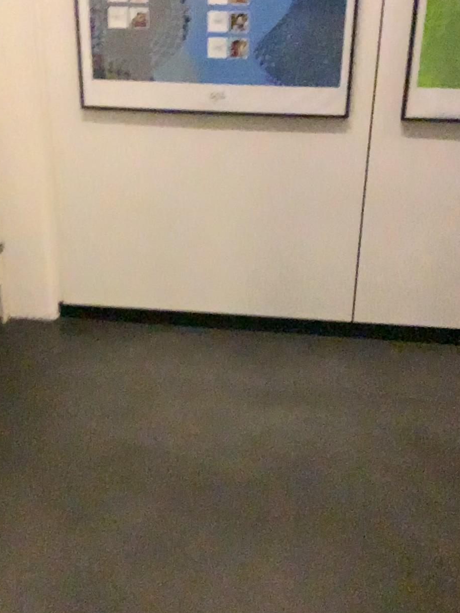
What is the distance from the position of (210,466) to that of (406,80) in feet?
4.62

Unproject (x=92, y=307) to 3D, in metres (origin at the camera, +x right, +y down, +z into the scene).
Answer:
(-0.54, 0.00, 3.13)

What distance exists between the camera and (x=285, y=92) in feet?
8.79

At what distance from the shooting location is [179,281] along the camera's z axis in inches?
120

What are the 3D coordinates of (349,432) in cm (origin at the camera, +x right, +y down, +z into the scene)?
(36, 38, 247)

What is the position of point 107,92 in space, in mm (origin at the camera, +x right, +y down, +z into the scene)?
(-423, -742, 2751)

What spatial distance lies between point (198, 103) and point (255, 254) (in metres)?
0.59

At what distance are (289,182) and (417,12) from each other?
700 millimetres

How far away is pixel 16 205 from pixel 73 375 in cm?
70

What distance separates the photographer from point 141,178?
290 cm

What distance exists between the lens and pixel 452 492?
2.22 m

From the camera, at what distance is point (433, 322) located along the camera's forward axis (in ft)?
9.88

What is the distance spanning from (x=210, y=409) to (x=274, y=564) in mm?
701

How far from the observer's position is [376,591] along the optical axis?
1.89 metres

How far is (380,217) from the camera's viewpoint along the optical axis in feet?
9.37

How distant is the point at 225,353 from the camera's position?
291cm

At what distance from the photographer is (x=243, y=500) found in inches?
85.5
